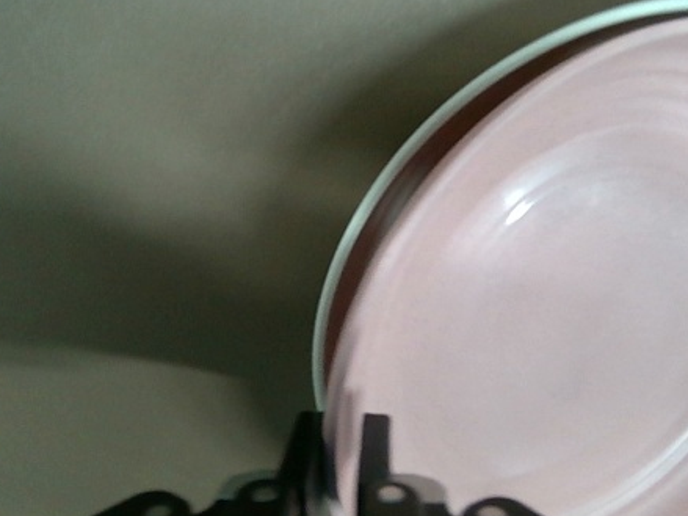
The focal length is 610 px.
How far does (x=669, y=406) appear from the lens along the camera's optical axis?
0.21 metres

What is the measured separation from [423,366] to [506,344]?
0.095 feet

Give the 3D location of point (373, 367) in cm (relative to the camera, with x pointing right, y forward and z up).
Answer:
(0.8, 16.9, -3.0)

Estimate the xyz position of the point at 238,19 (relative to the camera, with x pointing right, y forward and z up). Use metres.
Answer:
(-0.025, 0.145, 0.057)

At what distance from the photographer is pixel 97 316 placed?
0.18 m

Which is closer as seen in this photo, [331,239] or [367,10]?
[367,10]

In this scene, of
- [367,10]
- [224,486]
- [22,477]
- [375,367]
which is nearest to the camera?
[224,486]

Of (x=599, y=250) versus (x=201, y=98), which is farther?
(x=599, y=250)

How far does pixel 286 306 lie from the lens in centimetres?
18.8

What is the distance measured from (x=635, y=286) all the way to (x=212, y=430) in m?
0.15

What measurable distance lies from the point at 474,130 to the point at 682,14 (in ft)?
0.23

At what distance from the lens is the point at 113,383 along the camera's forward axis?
0.19 m

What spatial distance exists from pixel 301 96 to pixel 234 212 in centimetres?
3.7

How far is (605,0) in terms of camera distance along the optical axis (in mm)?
156

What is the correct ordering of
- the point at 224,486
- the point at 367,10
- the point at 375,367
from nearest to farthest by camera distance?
1. the point at 224,486
2. the point at 367,10
3. the point at 375,367

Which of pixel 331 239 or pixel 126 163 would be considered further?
pixel 331 239

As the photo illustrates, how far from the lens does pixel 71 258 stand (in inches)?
6.63

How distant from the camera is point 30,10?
5.43 inches

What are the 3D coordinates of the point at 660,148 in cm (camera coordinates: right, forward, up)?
(9.0, 16.6, 3.1)

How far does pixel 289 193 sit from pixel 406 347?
5.4cm

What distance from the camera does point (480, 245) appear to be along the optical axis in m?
0.17

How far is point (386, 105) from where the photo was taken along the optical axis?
6.36 inches

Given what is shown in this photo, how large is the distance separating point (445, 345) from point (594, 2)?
10.4cm
